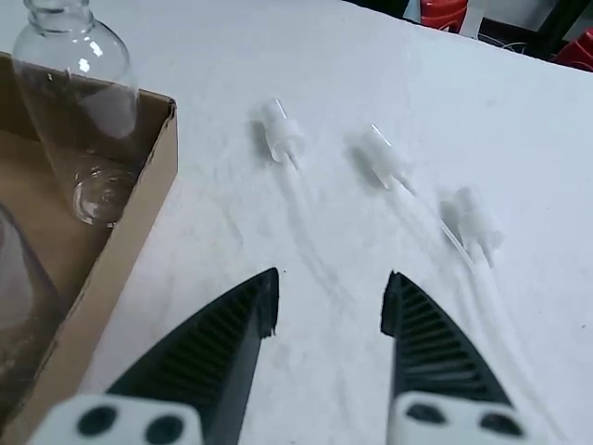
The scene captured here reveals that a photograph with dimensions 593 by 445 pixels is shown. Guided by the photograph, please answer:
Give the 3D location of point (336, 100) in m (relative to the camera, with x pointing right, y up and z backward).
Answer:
(0.024, 0.092, -0.313)

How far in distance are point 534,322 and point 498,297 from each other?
0.076ft

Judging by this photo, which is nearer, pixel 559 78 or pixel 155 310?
pixel 155 310

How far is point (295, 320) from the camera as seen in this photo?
0.210 meters

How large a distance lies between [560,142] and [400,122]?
0.138 metres

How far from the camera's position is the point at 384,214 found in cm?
26.1

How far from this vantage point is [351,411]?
19.1 cm

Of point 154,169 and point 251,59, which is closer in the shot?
point 154,169

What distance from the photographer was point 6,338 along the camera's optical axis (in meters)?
0.180

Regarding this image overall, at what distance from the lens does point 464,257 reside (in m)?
0.254

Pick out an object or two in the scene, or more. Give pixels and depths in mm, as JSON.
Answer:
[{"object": "box wall", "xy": [139, 194], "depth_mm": 184}, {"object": "bottle", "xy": [80, 82], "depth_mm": 147}]

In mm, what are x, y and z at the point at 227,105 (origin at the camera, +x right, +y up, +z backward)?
(-54, 81, -287)

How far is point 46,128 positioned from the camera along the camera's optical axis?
0.159 m

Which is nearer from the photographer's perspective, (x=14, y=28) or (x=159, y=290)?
(x=159, y=290)

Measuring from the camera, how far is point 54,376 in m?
0.142

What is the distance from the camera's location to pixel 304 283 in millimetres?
223

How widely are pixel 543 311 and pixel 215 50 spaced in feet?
0.935
